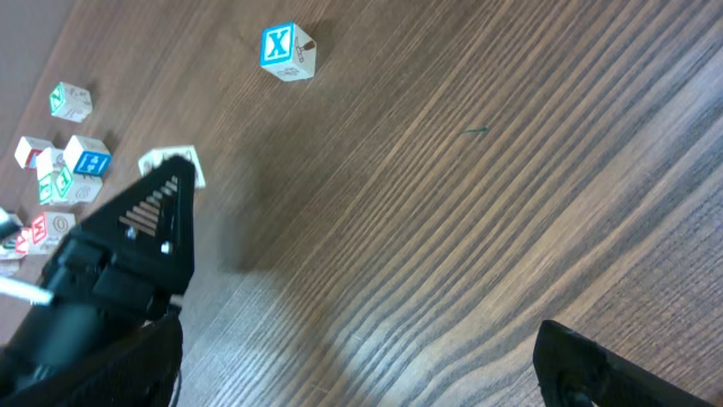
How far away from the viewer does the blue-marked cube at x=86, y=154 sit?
Looks like 383 mm.
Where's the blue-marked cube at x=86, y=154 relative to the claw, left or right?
Left, I think.
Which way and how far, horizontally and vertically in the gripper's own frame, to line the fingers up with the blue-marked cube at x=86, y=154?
You'd move 289 mm left and 41 mm down.
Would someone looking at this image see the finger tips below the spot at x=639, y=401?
No.
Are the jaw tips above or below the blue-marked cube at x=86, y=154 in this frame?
The jaw tips appear below the blue-marked cube at x=86, y=154 in the frame.
